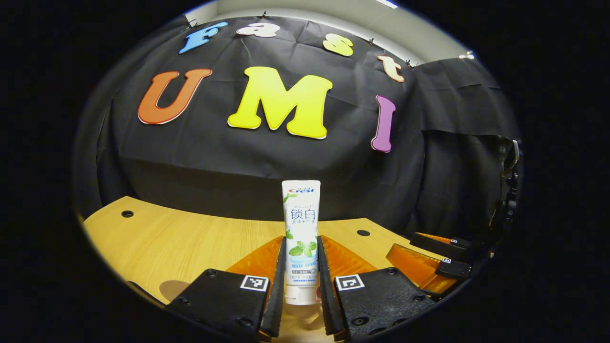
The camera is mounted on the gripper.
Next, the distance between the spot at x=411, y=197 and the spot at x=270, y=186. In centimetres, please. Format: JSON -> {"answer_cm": 77.8}
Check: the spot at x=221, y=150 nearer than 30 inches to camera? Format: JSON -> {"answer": true}
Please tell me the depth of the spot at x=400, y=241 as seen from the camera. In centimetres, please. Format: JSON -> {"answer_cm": 39.6}
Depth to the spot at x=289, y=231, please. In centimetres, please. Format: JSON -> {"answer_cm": 12.2}
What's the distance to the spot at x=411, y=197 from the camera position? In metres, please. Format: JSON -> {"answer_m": 0.711}
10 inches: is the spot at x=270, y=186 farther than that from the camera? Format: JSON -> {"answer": true}
